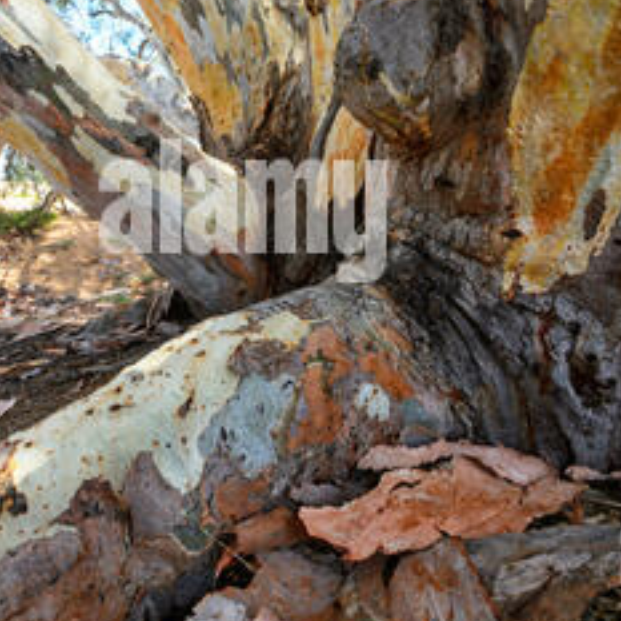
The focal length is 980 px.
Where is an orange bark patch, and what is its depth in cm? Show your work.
Pixel: (435, 510)
Edge pixels: (307, 529), (577, 489)
Size in the image = sqrt((577 - 307)**2 + (529 - 489)**2) = 273 px
Real size ~ 32.9 cm
Distance from the camera = focal length * real size / size in the image = 980 * 32.9 / 273 = 118.1 cm
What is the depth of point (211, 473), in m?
1.25
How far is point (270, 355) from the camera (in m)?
1.36
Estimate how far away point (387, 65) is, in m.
1.42
